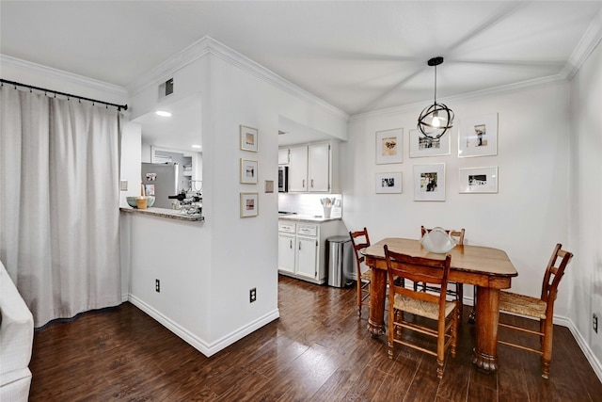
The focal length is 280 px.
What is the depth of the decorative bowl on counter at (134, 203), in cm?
318.2
